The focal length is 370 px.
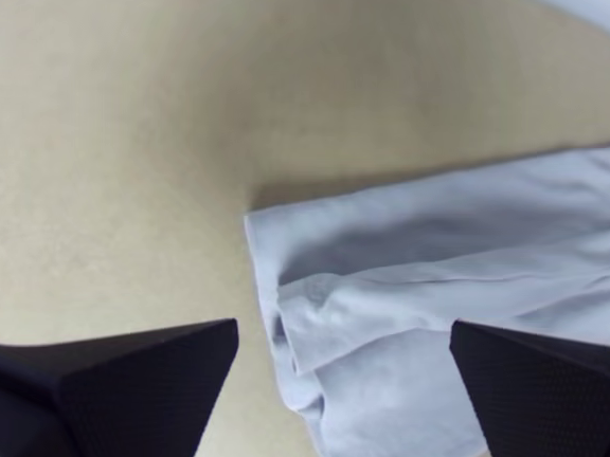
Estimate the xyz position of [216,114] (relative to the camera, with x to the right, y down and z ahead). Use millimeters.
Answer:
(-46, -58, 177)

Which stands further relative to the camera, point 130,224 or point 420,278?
point 420,278

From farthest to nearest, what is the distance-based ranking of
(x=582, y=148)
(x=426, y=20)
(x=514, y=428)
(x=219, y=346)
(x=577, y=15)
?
(x=577, y=15)
(x=582, y=148)
(x=426, y=20)
(x=219, y=346)
(x=514, y=428)

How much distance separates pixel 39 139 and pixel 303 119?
0.480 feet

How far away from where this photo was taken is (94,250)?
6.22 inches

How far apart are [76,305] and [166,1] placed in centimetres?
17.4

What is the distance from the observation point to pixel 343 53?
197mm

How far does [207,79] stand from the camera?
177 millimetres

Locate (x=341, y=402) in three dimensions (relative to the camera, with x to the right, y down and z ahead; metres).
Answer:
(0.018, 0.092, 0.178)

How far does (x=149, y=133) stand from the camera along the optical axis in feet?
0.553

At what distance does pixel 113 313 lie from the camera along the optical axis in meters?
0.157

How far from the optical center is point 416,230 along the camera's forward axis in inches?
7.77

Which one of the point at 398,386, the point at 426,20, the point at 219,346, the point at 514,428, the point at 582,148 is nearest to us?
the point at 514,428

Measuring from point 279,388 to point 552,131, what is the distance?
0.885 ft

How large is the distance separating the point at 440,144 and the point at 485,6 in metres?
0.150

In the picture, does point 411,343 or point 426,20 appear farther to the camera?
point 426,20

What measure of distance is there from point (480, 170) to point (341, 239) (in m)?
0.105

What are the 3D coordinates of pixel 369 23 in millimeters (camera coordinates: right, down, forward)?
(37, -130, 204)

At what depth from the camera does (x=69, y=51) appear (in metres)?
0.159

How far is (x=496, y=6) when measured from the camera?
0.777 ft

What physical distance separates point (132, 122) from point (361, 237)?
134mm

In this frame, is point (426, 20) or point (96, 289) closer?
point (96, 289)

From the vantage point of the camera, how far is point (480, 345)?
3.32 inches
